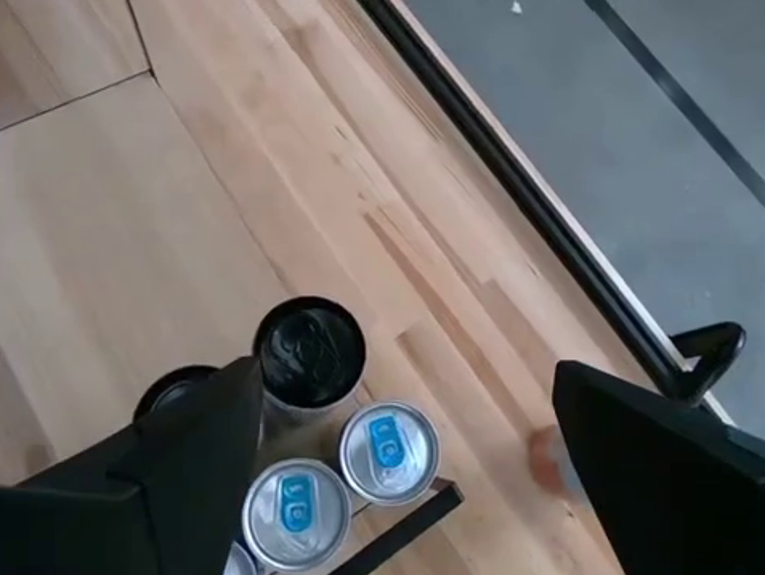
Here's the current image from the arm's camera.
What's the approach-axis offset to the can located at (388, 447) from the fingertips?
Close to 4.8 in.

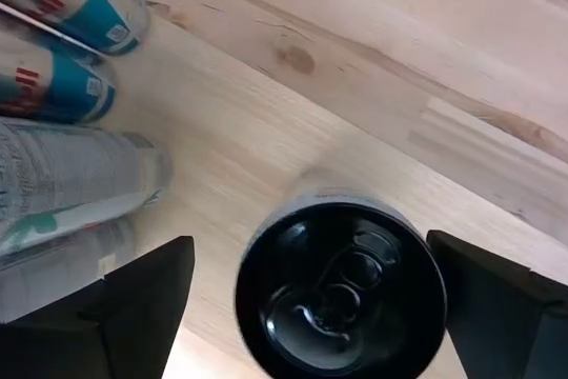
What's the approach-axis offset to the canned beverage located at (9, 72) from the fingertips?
Close to 3.1 in.

